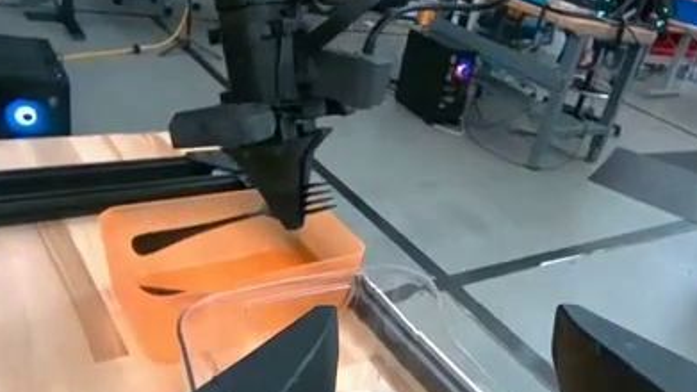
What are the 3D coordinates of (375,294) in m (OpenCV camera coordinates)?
(0.025, 0.088, 0.513)

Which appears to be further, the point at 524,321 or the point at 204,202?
the point at 524,321

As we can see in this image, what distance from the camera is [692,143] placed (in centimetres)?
424.1

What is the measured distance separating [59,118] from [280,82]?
1.734 meters

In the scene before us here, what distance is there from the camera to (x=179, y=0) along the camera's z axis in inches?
182.41

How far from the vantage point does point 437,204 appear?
2.669 metres

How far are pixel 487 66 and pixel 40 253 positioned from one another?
357.4 cm

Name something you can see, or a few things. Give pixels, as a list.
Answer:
- tines [309,196]

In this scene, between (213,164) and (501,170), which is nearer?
(213,164)

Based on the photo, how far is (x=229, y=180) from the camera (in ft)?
2.151

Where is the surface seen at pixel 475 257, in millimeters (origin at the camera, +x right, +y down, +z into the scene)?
(512, 247, 2288)

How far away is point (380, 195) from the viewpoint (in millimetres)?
2650

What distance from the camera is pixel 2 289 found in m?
0.473

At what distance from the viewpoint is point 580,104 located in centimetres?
346.6

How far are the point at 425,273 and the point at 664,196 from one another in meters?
1.903

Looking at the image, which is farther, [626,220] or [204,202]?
[626,220]

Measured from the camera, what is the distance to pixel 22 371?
40.4 cm

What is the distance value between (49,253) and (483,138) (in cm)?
327.2
